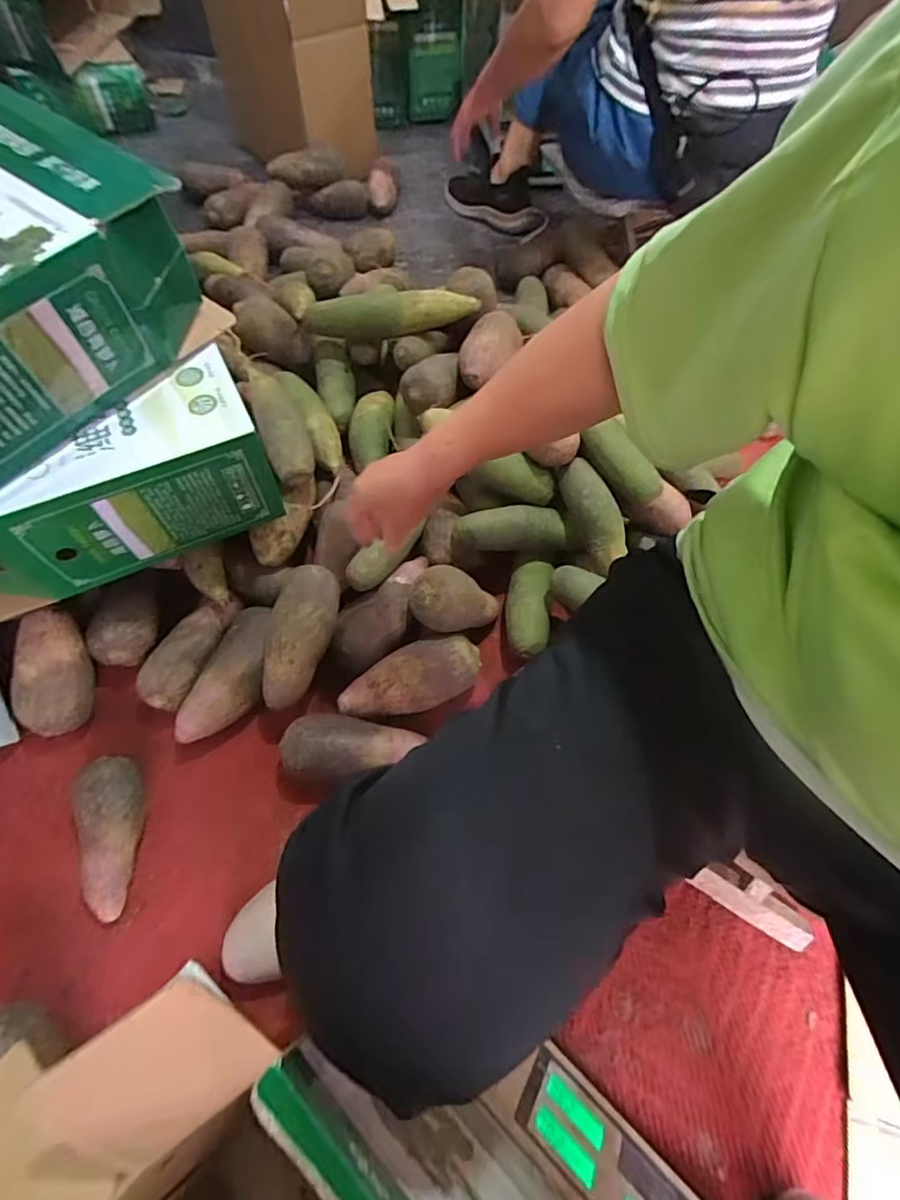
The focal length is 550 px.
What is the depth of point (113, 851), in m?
0.54
